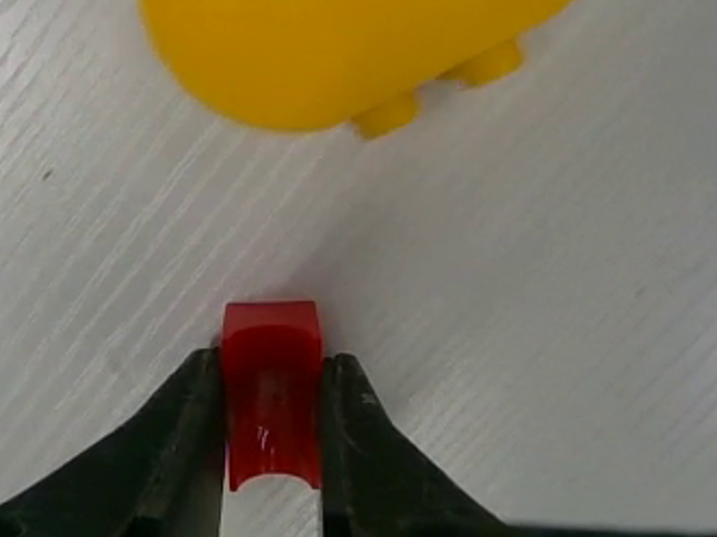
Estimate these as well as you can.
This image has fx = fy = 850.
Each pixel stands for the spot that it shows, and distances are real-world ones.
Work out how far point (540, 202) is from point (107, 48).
7.6 cm.

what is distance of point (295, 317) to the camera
13.9 cm.

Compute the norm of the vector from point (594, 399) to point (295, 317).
5.9 cm.

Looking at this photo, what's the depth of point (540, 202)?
14.8 cm.

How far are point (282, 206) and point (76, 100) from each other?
3.8 cm.

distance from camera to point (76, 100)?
13.4 cm.

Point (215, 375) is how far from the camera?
13.0 cm.

